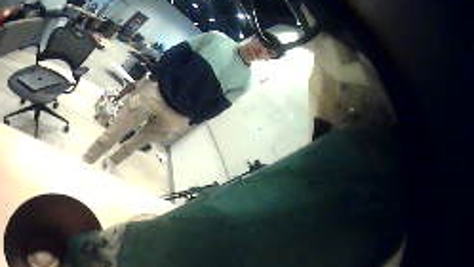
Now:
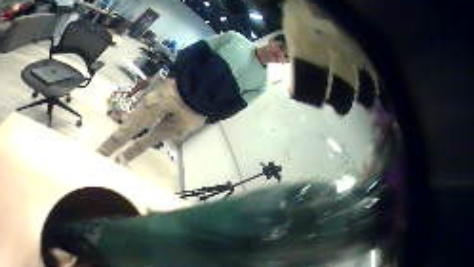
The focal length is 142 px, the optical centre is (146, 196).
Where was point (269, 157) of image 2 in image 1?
[256, 155]
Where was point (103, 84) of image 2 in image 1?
[91, 89]
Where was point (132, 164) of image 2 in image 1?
[119, 168]
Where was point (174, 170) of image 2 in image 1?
[162, 173]
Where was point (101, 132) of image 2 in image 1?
[88, 137]
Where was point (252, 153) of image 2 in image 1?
[239, 153]
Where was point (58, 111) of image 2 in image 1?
[44, 117]
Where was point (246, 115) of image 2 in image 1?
[233, 115]
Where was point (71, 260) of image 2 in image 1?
[53, 264]
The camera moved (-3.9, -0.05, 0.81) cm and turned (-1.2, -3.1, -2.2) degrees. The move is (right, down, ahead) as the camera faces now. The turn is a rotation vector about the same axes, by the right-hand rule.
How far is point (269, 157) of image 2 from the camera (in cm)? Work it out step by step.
In image 1: (256, 155)
Lens distortion: too large to triangulate
Depth by eye ≈ 107.5 cm
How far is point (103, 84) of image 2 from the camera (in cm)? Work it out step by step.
In image 1: (91, 89)
Lens distortion: too large to triangulate
Depth by eye ≈ 200.4 cm
